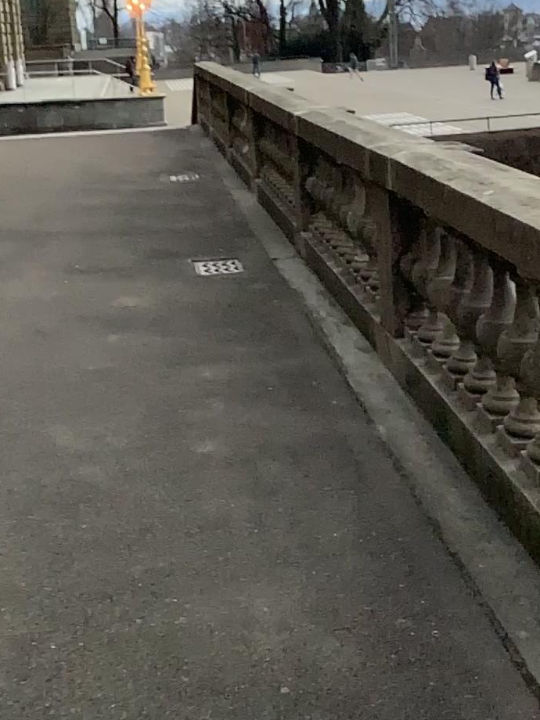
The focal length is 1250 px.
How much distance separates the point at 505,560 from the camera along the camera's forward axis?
3903 mm

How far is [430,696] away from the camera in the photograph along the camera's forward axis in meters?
3.20

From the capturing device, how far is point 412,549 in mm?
4025

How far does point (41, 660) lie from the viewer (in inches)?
135

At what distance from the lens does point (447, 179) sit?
172 inches

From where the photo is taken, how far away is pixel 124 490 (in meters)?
4.60

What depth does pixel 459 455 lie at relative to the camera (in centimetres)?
473

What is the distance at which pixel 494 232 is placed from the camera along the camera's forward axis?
388 cm

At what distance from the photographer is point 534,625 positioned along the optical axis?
3494mm
